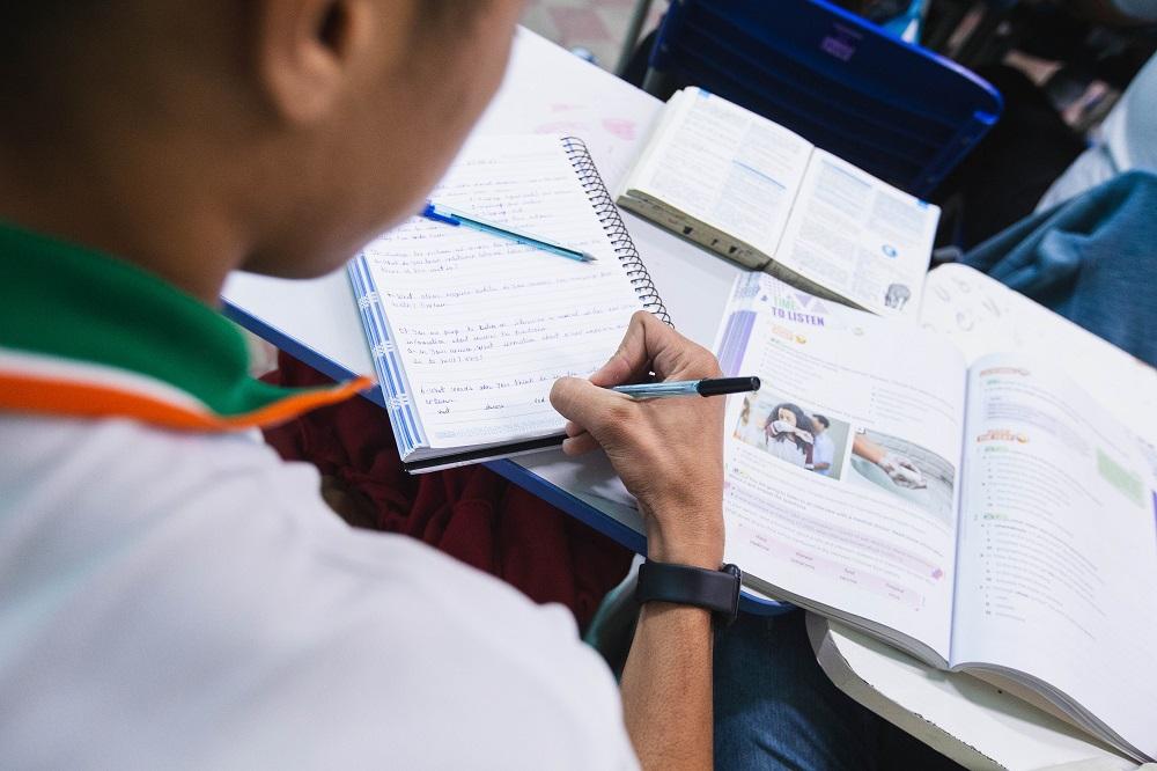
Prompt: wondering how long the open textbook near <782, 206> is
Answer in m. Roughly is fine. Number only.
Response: 0.26

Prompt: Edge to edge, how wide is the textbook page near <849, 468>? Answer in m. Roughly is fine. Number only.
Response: 0.17

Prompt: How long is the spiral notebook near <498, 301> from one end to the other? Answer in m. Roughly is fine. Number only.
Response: 0.25

